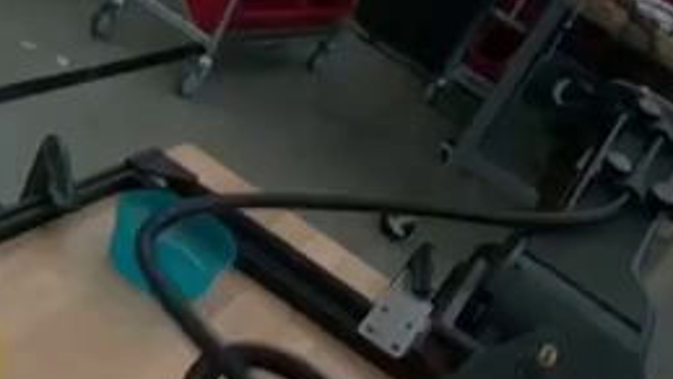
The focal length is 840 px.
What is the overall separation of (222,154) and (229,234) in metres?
2.107

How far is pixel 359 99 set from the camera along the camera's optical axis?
413.6cm

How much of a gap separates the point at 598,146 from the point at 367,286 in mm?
550

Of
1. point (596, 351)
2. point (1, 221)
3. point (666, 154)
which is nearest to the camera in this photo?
point (596, 351)

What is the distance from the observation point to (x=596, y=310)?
0.317m

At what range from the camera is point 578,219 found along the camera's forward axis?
0.360 metres

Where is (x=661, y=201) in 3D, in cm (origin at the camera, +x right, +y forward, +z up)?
(14.8, 39.8, -0.6)

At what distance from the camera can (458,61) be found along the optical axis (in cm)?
450.7

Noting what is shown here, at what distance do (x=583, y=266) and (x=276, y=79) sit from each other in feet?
11.563

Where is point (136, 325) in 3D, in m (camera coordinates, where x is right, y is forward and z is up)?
(-0.170, 0.695, -0.115)

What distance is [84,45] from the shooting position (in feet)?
10.190

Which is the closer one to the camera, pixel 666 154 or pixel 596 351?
pixel 596 351

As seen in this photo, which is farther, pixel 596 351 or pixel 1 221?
pixel 1 221

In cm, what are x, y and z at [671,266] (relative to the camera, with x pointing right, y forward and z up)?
(167.7, 434.6, -39.6)

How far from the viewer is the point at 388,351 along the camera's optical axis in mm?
819

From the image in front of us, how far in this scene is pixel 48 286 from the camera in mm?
681

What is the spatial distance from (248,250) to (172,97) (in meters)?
2.316

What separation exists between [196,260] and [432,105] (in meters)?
3.934

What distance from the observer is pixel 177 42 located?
11.720ft

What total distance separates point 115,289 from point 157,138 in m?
2.088

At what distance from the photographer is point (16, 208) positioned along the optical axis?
0.727m

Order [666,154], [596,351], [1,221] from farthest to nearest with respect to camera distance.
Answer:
[1,221]
[666,154]
[596,351]
